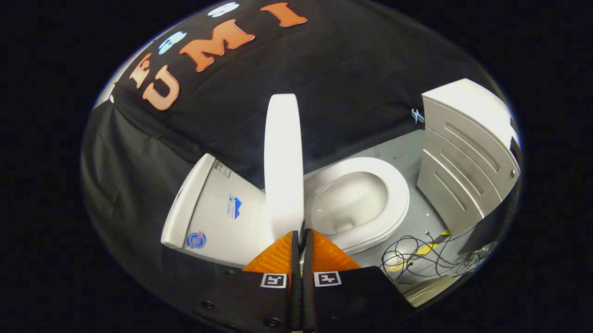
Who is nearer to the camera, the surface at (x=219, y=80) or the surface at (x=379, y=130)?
The surface at (x=219, y=80)
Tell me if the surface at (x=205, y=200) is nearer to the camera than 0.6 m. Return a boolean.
True
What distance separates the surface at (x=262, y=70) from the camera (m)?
0.632 m
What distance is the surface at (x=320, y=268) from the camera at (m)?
0.074 m
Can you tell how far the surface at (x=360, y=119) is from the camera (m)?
1.003 m
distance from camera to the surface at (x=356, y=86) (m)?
0.789 m
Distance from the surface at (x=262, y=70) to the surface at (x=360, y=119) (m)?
0.787 m
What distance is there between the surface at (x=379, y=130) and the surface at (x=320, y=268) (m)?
1.312 m
